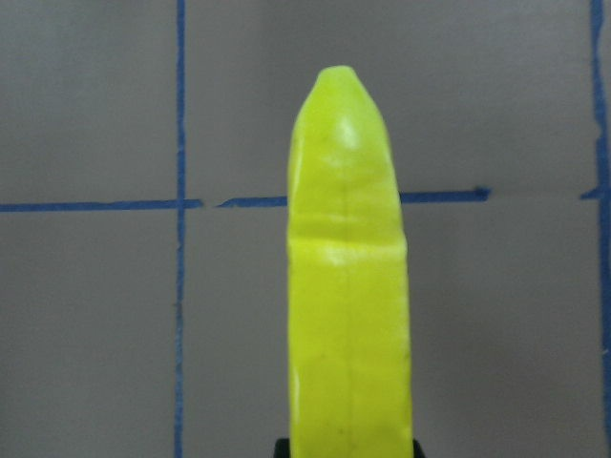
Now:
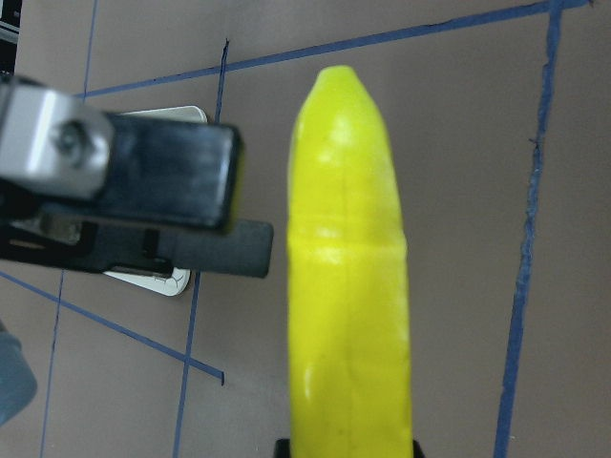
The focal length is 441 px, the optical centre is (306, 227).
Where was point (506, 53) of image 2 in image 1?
[153, 236]
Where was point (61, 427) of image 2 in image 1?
out of view
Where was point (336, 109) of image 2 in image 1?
moved
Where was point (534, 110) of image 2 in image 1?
[174, 282]
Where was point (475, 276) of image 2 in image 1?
[147, 410]
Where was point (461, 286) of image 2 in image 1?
[138, 419]
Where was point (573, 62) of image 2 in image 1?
[194, 249]
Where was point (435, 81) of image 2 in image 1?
[108, 251]
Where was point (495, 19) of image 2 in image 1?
[145, 207]
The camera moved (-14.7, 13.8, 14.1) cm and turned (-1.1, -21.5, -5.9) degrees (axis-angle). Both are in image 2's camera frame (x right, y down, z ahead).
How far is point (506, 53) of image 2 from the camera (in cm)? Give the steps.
Match in image 1: (153, 236)
Lens distortion: small
With the camera's turn undone = (153, 236) rotated by (1.1, 21.5, 5.9) degrees = (324, 221)
Shift in x = 324 − 506 = -182 px
Pixels from centre = 324 − 306 = 18 px
Depth = (focal length × move right − pixels from centre × move ahead) / shift = (441 × (-14.7) − 18 × 14.1) / (-182) = (-6482.7 − 253.8) / (-182) = -6736.5 / (-182) = 37.0 cm
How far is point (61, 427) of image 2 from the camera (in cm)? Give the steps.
Match in image 1: out of view, so can't triangulate
Depth by eye ≈ 79.7 cm
